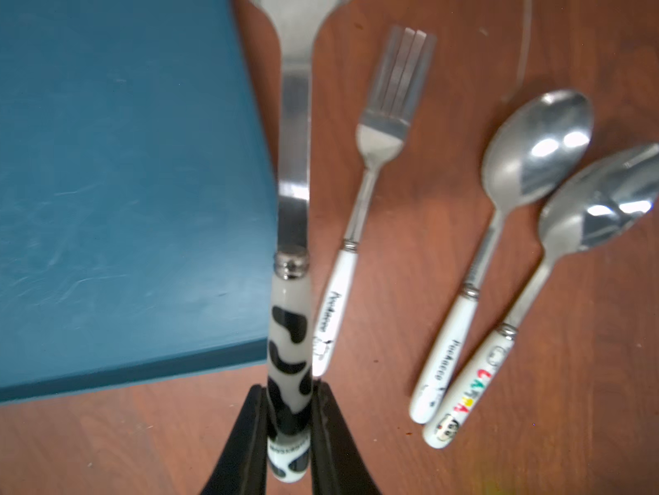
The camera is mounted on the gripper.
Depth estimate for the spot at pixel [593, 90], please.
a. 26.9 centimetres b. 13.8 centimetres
b. 13.8 centimetres

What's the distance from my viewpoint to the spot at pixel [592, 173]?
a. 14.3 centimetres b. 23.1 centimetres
a. 14.3 centimetres

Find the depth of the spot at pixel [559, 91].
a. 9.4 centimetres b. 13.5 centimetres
b. 13.5 centimetres

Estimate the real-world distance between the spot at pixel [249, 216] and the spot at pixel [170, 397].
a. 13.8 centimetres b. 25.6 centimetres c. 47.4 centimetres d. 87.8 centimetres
a. 13.8 centimetres

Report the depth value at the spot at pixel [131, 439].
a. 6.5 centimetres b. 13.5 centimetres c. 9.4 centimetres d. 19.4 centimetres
d. 19.4 centimetres

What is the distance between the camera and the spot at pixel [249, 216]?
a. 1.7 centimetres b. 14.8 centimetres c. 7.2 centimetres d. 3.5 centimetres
b. 14.8 centimetres

